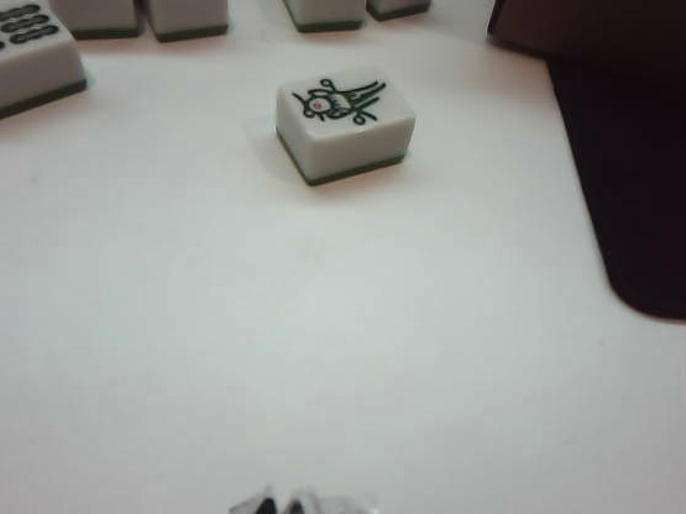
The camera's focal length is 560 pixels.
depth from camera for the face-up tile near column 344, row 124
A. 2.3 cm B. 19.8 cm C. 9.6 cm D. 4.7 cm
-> B.
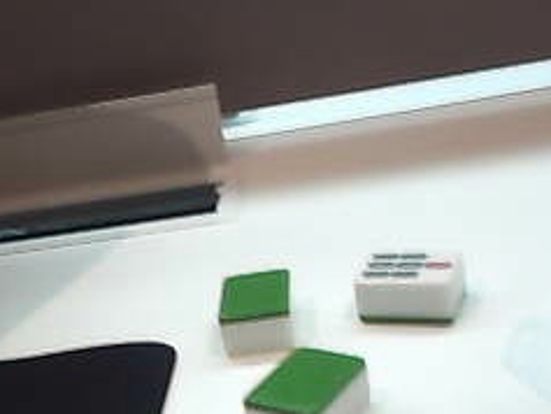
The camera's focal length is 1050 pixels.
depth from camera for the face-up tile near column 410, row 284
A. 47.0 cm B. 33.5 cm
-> A.
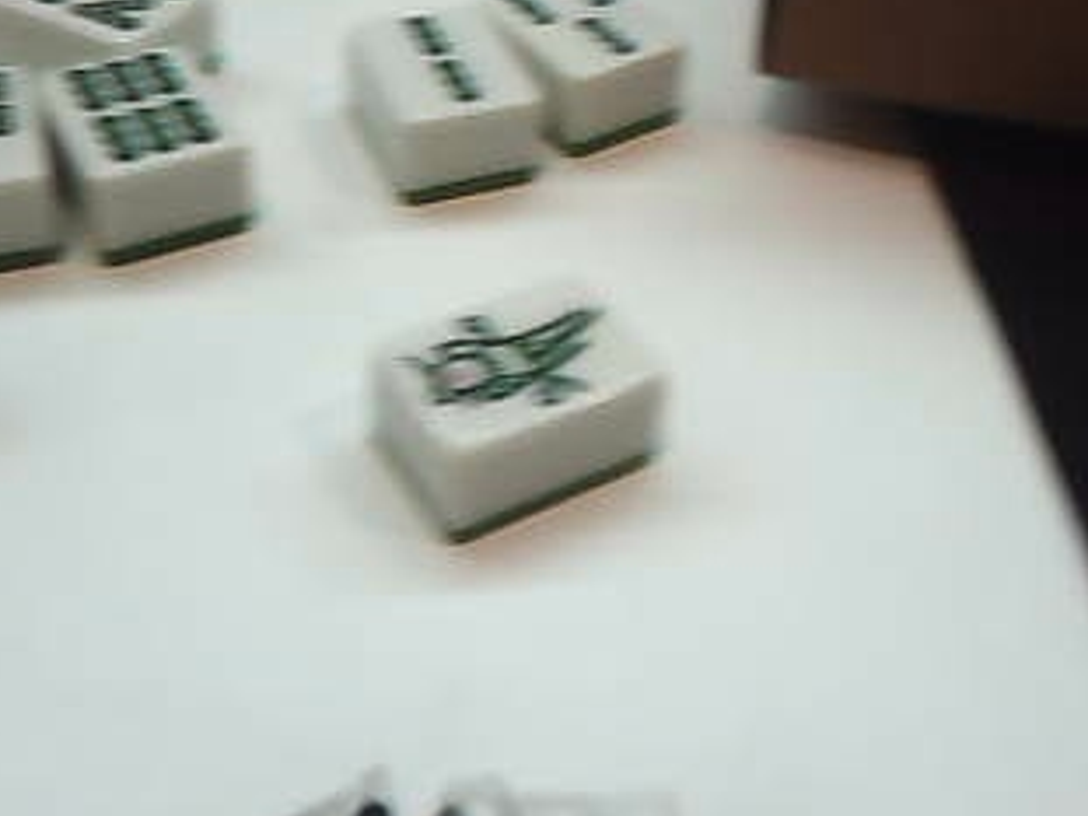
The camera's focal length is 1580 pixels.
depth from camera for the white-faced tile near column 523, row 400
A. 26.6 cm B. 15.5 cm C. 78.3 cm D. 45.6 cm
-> A.
